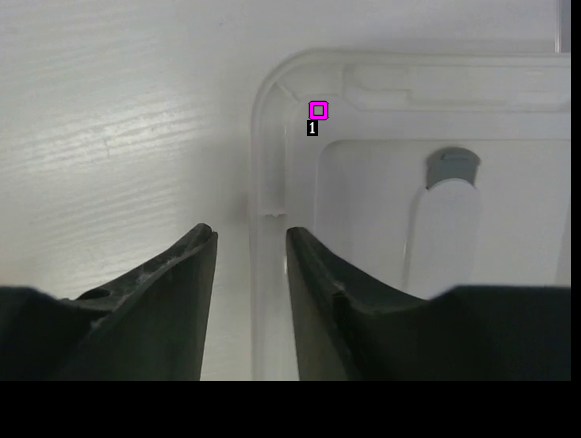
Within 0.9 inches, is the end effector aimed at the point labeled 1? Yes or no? no
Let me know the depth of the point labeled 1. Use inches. 6.8 inches
